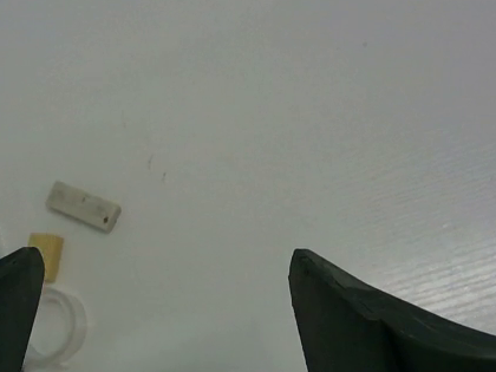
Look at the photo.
If the goal is to get the white eraser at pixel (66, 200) nearer the photo's vertical midline, should I tap its left or right side?

left

Which side of the image, left or right, is nearer to the white eraser?

left

